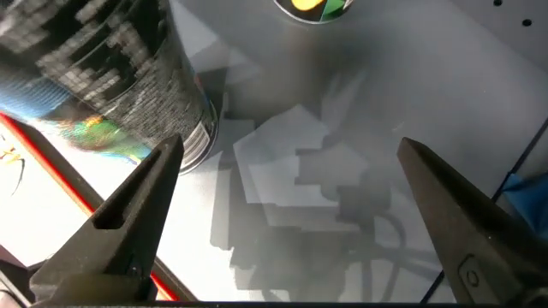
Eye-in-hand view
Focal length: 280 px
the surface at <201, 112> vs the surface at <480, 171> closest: surface at <201, 112>
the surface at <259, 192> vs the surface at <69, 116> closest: surface at <69, 116>
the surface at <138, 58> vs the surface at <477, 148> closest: surface at <138, 58>
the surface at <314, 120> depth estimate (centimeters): 20.7
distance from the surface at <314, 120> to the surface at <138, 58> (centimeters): 14.4
